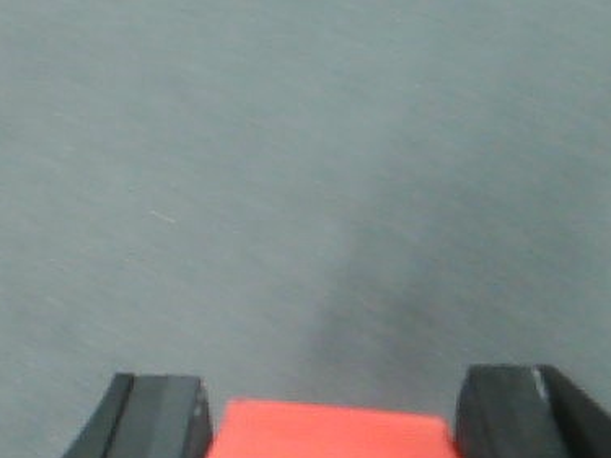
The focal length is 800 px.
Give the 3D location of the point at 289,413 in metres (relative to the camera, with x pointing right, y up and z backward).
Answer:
(-0.002, -0.025, -0.111)

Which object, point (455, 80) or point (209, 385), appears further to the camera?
point (455, 80)

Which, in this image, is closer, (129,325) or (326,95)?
(129,325)

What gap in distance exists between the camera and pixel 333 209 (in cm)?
32.3

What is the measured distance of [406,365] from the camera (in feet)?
0.998

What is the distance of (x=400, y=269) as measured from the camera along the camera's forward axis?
316mm

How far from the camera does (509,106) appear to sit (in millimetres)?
337

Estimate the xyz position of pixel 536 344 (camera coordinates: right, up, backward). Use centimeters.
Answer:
(8.8, -4.4, -30.6)

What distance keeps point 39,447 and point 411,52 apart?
215mm

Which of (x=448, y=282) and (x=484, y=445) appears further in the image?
(x=448, y=282)

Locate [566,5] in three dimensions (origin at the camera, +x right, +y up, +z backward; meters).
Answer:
(0.115, 0.099, -0.351)

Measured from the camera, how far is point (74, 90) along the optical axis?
339mm

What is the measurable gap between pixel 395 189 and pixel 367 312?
52 mm

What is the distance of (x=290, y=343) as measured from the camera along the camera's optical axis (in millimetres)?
307

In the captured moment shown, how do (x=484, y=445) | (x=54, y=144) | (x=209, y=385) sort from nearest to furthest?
(x=484, y=445), (x=209, y=385), (x=54, y=144)

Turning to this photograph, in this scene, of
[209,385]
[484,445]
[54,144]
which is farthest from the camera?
[54,144]

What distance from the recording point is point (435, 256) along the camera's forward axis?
0.317 metres

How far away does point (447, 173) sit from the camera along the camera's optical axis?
328 mm

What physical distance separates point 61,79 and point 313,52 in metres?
0.107

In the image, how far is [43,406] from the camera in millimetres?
300

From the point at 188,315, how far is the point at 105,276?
36 mm

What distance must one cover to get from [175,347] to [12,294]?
0.066 metres

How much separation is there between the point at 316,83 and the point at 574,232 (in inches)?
4.81
